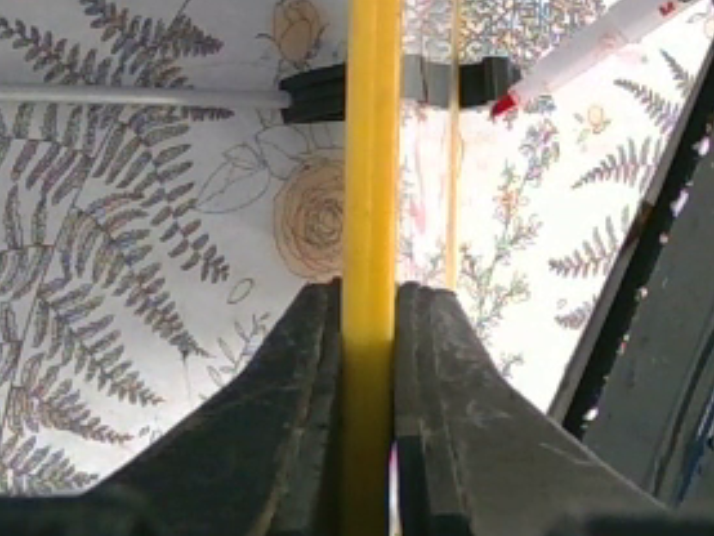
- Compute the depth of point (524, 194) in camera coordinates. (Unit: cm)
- Its depth is about 37.6 cm.
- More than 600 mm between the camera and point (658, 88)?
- No
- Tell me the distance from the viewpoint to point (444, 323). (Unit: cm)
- It's roughly 12.1 cm from the lens.
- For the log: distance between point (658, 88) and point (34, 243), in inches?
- Estimated: 9.5 in.
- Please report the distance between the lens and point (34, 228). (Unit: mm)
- Roughly 282 mm.
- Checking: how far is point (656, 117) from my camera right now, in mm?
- 409 mm.
